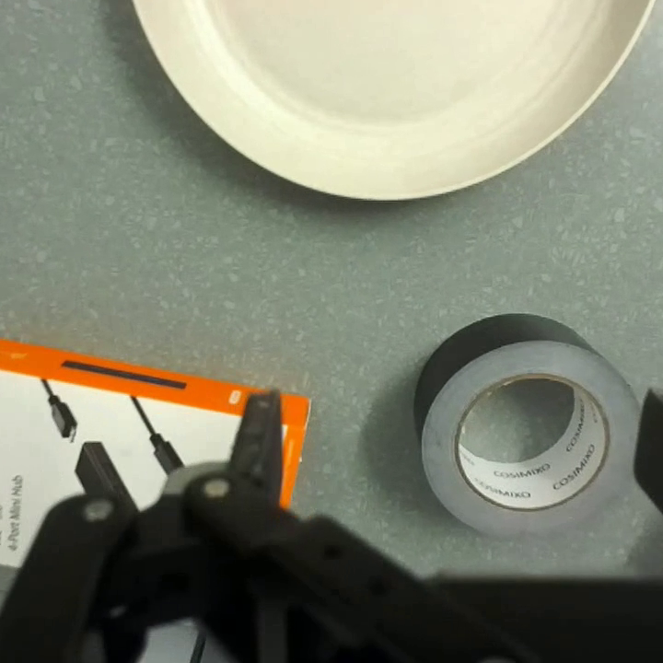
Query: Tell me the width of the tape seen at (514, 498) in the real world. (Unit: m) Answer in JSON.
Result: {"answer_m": 0.114}
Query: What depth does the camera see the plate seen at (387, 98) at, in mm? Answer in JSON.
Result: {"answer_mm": 355}
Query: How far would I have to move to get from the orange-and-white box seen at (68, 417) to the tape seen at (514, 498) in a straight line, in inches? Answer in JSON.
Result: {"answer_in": 10.1}
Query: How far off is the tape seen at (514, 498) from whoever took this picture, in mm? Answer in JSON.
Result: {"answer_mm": 389}
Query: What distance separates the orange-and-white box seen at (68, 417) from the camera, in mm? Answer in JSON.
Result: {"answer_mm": 374}
